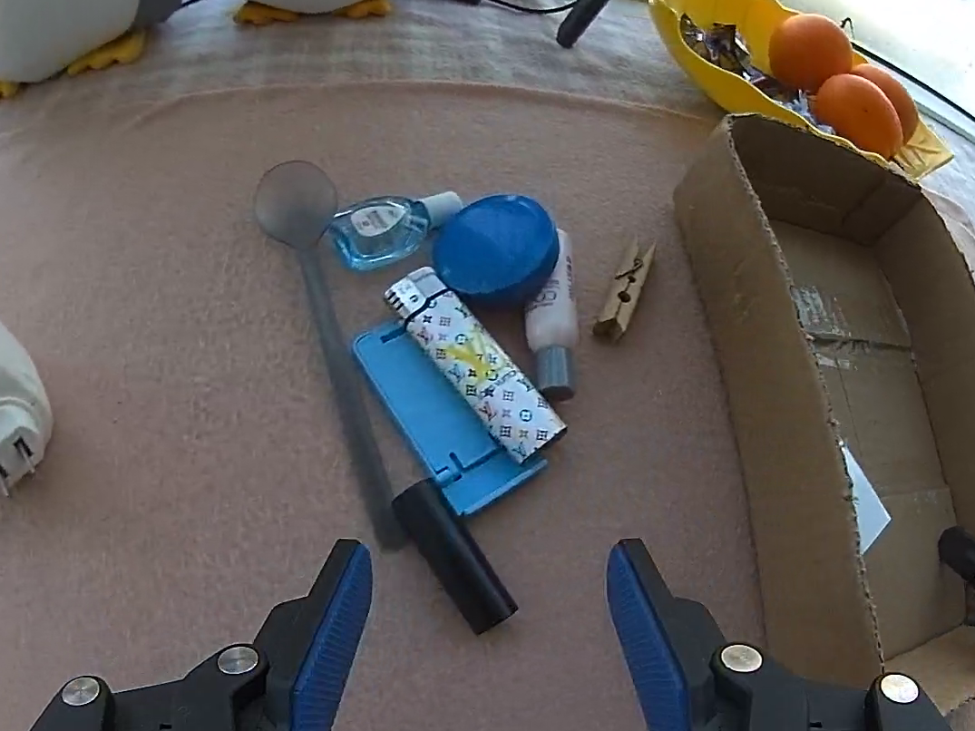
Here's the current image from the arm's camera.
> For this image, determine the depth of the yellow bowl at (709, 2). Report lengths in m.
0.330 meters.
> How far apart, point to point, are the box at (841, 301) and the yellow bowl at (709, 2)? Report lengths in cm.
27.2 centimeters
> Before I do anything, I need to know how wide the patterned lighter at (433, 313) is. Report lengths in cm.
Maybe 2.1 centimeters.
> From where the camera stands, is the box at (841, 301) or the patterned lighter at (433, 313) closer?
Pretty sure it's the patterned lighter.
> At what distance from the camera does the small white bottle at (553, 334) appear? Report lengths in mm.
The small white bottle at (553, 334) sits about 202 millimeters away.
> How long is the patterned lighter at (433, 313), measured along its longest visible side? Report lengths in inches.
Approximately 3.1 inches.
